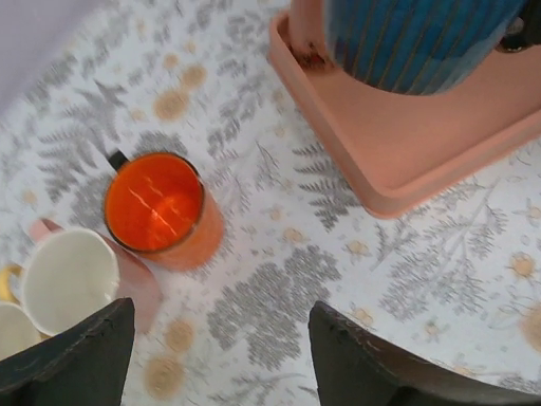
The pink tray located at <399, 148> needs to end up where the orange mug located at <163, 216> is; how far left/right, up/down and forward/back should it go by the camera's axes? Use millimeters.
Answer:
219 mm to the left; 57 mm down; 44 mm forward
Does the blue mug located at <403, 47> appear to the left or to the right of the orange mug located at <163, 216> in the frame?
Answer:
Right
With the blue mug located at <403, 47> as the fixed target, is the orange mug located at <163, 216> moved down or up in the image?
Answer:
Up
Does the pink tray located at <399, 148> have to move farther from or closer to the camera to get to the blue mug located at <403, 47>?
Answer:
Closer
